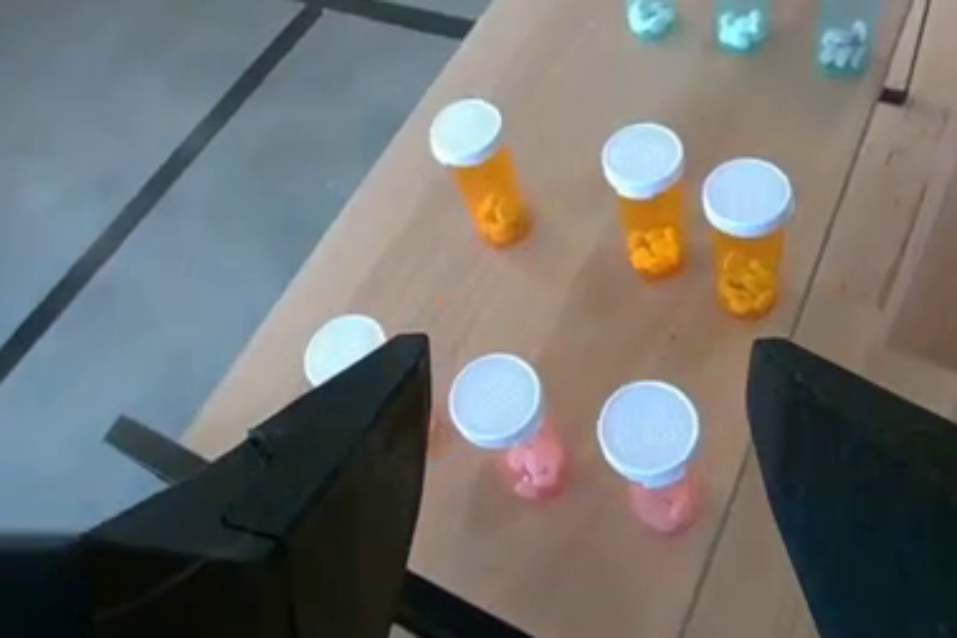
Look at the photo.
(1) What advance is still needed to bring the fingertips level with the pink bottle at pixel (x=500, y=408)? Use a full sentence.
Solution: The fingertips would come level with the pink bottle at pixel (x=500, y=408) after a forward move of 104 mm.
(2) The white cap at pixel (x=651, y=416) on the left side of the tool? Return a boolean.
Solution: False
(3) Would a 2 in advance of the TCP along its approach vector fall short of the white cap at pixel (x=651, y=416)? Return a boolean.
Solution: True
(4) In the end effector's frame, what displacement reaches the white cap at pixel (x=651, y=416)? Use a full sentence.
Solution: The hand-frame displacement from the fingertips to the white cap at pixel (x=651, y=416) is 22 mm right, 66 mm down and 94 mm forward.
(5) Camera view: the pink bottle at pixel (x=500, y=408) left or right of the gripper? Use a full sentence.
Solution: In the photo, the pink bottle at pixel (x=500, y=408) is found to the left of the gripper.
